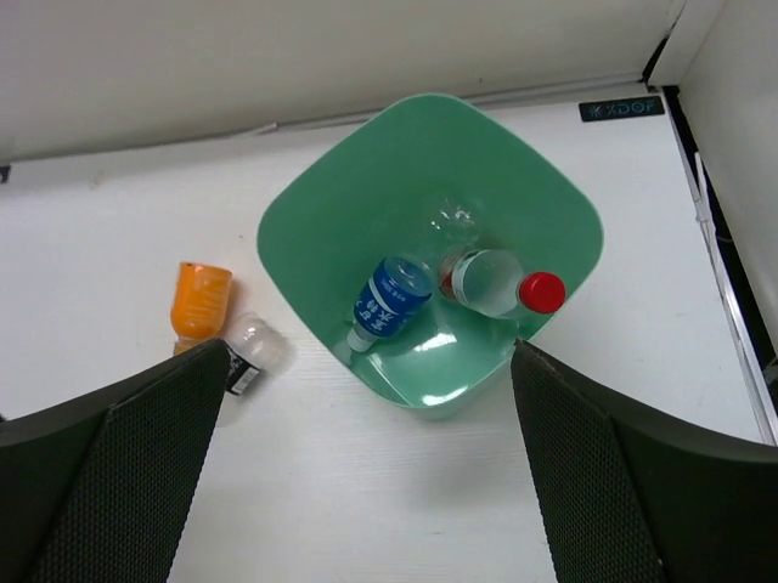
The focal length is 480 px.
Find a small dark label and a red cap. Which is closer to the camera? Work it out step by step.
Small dark label: at (638, 106), depth ~ 64.3 cm
Red cap: at (541, 290), depth ~ 35.4 cm
Compare the depths: 35.4 < 64.3
Closer to the camera: red cap
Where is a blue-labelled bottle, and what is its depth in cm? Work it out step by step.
Pixel: (398, 288)
Opposite edges: (364, 287), (405, 323)
Size in the image = sqrt((405 - 364)**2 + (323 - 287)**2) = 55 px
True size ~ 5.7 cm
Depth = focal length * true size / size in the image = 480 * 5.7 / 55 = 49.7 cm
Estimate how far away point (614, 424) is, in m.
0.09
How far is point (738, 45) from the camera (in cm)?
55.8
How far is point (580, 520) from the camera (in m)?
0.10
